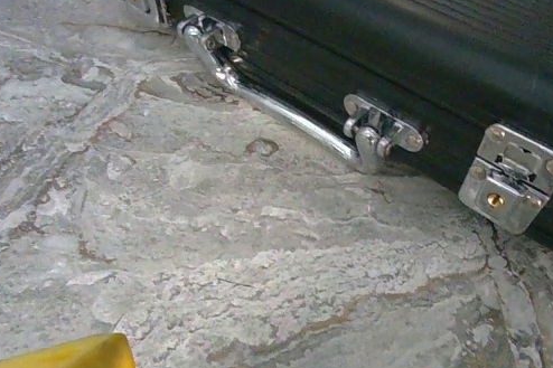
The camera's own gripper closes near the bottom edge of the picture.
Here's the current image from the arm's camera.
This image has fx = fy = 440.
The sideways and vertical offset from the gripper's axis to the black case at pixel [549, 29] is 7.0 cm right and 5.7 cm up.
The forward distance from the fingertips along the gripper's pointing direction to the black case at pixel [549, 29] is 8.9 cm.
